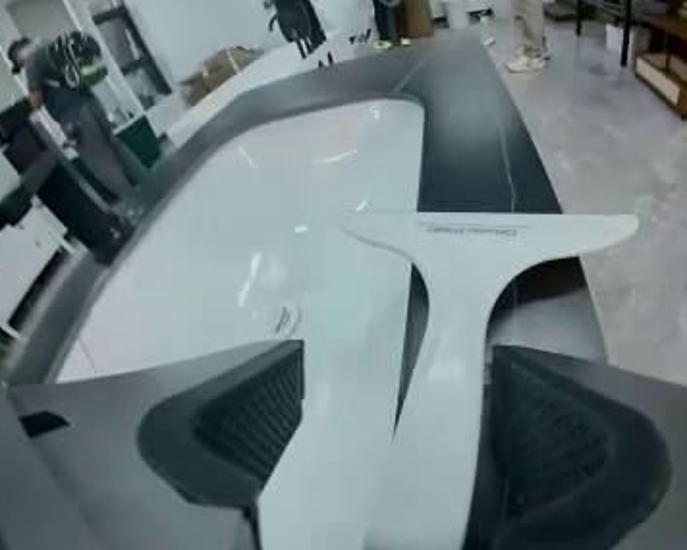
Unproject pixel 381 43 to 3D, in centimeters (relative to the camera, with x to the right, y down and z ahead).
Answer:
(37.9, -277.6, 282.4)

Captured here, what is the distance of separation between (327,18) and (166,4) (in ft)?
8.220

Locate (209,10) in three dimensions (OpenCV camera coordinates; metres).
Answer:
(-2.393, -4.061, 3.419)

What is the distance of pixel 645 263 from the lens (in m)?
0.667

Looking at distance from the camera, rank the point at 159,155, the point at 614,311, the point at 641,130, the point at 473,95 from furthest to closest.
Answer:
the point at 159,155
the point at 641,130
the point at 614,311
the point at 473,95

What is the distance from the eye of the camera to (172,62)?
347.6 cm

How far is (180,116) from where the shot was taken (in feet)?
12.402

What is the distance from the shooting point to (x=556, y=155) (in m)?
1.058

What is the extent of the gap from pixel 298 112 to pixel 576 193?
1.142 m

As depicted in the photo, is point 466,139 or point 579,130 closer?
point 466,139

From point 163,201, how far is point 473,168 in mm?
360

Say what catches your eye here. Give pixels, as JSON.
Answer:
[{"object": "white squeegee", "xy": [435, 356]}]

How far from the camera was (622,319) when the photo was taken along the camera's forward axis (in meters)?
0.639

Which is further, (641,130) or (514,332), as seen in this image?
(641,130)

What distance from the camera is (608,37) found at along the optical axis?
127.4 centimetres

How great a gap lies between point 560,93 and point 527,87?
0.229m

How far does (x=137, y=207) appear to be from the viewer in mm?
356

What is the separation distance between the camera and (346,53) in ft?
5.923
